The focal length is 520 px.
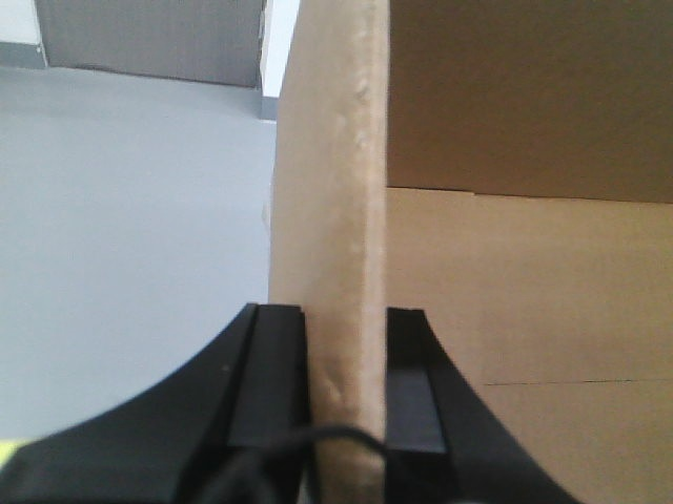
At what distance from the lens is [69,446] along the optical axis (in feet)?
0.200

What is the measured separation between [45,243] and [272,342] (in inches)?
60.71

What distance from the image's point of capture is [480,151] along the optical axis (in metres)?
0.306

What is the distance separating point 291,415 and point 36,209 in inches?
65.89

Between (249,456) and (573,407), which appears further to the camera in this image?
(573,407)

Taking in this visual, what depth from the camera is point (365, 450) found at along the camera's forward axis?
0.241 feet

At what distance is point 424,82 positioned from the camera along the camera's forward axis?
0.736 feet

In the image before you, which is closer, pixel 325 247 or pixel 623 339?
pixel 325 247

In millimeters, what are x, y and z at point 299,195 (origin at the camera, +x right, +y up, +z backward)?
(-7, 9, -144)

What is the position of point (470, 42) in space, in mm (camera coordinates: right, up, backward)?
(55, 70, -196)

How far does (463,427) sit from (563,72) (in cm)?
19.0

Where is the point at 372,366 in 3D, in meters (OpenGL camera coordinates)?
(0.007, -0.021, -0.077)

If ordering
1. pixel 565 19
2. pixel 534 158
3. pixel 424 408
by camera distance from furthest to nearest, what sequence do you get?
pixel 534 158 → pixel 565 19 → pixel 424 408

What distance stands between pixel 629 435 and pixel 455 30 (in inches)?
11.22

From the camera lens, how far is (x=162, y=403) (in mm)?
73

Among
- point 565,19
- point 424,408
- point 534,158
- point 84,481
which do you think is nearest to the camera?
point 84,481

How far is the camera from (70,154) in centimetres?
204.0

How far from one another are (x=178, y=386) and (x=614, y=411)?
1.117 feet

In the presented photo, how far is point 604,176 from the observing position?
0.337m

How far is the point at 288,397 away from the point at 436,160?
255 mm

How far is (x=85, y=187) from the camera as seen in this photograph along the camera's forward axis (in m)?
1.577

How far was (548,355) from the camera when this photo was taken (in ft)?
1.118
